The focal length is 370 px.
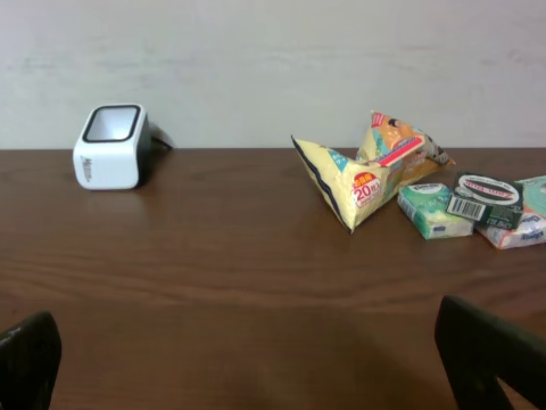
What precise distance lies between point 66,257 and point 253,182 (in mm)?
255

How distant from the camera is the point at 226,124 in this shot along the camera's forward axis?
0.587 metres

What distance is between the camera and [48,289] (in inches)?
13.18

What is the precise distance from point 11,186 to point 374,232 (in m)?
0.508

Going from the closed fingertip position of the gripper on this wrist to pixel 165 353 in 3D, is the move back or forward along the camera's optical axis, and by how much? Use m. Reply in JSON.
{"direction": "forward", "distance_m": 0.187}

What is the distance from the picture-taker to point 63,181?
0.519m

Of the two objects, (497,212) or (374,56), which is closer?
(497,212)

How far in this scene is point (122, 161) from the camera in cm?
45.9

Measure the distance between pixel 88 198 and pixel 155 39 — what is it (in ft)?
0.818

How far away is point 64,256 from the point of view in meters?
0.376

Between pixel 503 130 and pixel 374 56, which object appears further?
pixel 503 130

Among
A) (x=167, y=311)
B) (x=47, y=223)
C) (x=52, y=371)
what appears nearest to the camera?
(x=52, y=371)

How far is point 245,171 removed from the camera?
549 mm

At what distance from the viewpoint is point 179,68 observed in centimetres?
54.1

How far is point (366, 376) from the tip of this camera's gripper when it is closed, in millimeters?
211

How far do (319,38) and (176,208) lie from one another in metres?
0.307

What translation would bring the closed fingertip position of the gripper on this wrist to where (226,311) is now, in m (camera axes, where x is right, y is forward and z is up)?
(-0.032, 0.225, -0.058)

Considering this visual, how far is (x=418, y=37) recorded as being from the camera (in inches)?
20.40

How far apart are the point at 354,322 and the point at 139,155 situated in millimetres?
342

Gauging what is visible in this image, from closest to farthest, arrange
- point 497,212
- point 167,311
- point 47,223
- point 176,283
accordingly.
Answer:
point 167,311, point 176,283, point 497,212, point 47,223

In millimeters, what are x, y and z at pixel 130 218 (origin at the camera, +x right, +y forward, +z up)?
(-176, 439, -16)

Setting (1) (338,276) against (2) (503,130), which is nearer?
(1) (338,276)

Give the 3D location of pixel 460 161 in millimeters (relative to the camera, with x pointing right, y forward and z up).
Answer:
(273, 568, 65)

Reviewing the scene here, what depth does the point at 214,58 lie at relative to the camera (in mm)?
534

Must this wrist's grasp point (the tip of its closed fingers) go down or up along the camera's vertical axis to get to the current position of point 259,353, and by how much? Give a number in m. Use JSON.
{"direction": "down", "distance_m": 0.080}

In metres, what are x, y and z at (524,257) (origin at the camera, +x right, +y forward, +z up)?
(0.247, 0.386, -0.052)

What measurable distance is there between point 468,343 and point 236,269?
0.961 feet
